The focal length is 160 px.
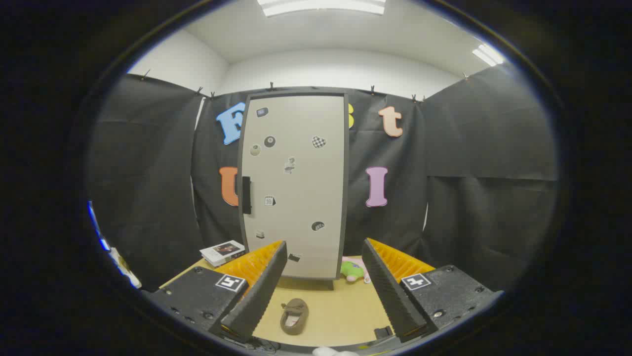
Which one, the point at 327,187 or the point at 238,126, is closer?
the point at 327,187

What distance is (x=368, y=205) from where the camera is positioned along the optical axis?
1.178 metres

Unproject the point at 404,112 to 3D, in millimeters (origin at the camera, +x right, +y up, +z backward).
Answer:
(738, 680, -1143)

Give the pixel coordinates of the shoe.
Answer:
[295, 316]

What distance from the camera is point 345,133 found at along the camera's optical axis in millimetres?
551

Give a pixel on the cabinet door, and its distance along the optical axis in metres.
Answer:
(295, 183), 0.560 metres

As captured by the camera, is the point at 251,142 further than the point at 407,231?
No

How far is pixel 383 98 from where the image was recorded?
1.147m

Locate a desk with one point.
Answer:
(335, 311)

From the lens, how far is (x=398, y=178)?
116.6cm

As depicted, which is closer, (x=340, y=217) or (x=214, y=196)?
(x=340, y=217)

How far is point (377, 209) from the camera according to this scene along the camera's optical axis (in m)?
1.182

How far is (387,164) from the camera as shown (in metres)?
1.158

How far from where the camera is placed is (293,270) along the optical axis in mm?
575

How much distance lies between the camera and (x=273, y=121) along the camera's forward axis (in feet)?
1.804

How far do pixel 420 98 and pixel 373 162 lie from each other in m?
1.002

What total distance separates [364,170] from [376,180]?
128 millimetres

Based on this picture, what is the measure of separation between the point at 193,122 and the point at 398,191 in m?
1.871

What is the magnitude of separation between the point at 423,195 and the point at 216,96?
216.5 cm

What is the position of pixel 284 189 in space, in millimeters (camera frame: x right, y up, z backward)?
(-131, -41, -561)
